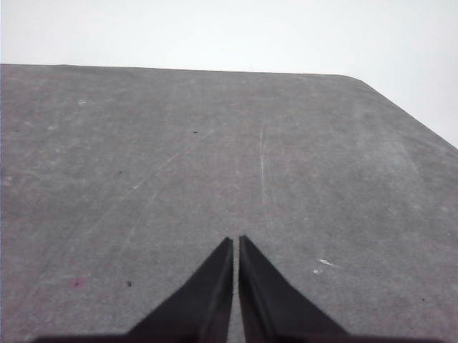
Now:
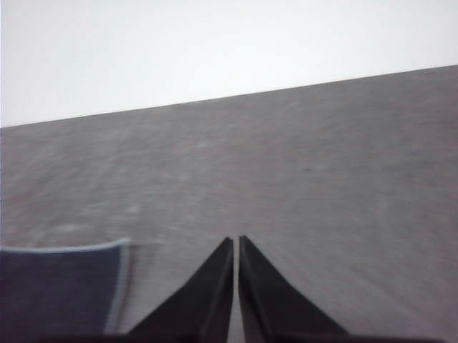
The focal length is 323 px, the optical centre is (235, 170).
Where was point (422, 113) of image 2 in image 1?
[304, 102]
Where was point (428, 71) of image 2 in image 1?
[311, 76]
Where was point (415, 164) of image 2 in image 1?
[295, 136]
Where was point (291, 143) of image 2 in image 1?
[183, 111]
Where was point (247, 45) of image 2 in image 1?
[147, 15]
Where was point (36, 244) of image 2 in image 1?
out of view
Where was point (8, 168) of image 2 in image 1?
out of view
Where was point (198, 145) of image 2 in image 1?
[77, 102]
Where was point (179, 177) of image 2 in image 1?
[46, 127]
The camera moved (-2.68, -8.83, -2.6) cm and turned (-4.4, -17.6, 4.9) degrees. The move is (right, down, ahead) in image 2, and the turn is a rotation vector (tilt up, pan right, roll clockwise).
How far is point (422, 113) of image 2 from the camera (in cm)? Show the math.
Same point in image 1: (304, 102)
Lens distortion: small
Without the rotation = (304, 102) rotated by (4.4, 17.6, -4.9) degrees = (413, 54)
Parallax in y = 54 − 113 = -59 px
Pixels from centre = 54 − 170 = -116 px
Depth = (focal length × move down − pixels from centre × move ahead) ÷ parallax = (323 × (-8.83) − (-116) × (-2.6)) ÷ (-59) = (-2852.09 − 301.6) ÷ (-59) = -3153.69 ÷ (-59) = 53.5 cm
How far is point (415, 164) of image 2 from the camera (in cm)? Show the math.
Same point in image 1: (295, 136)
Lens distortion: small
Without the rotation = (295, 136) rotated by (4.4, 17.6, -4.9) degrees = (404, 95)
Parallax in y = 95 − 164 = -69 px
Pixels from centre = 95 − 170 = -75 px
Depth = (focal length × move down − pixels from centre × move ahead) ÷ parallax = (323 × (-8.83) − (-75) × (-2.6)) ÷ (-69) = (-2852.09 − 195) ÷ (-69) = -3047.09 ÷ (-69) = 44.2 cm
